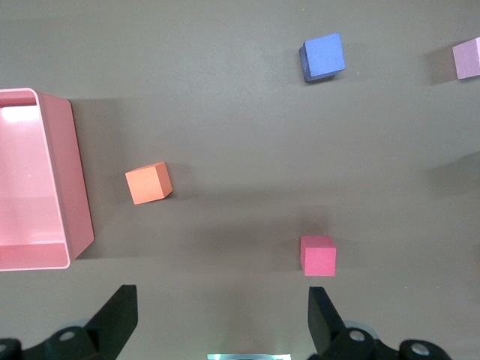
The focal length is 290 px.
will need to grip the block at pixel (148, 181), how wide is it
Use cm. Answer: 7.6 cm
